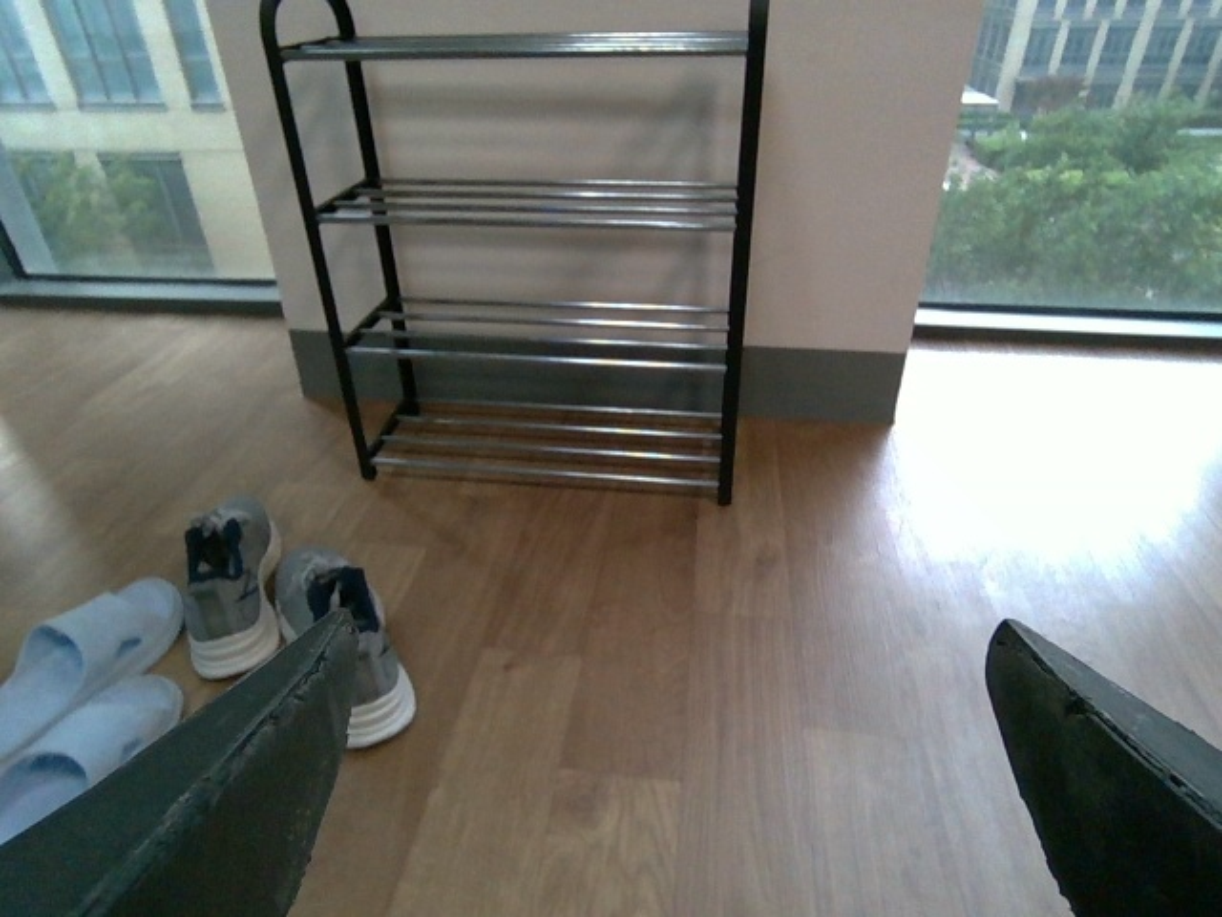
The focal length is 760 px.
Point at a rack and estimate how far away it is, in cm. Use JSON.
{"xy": [434, 434], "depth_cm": 113.3}
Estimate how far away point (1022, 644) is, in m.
0.092
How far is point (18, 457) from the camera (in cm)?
107.5
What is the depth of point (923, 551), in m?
0.903
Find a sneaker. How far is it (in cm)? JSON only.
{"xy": [231, 539], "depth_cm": 78.3}
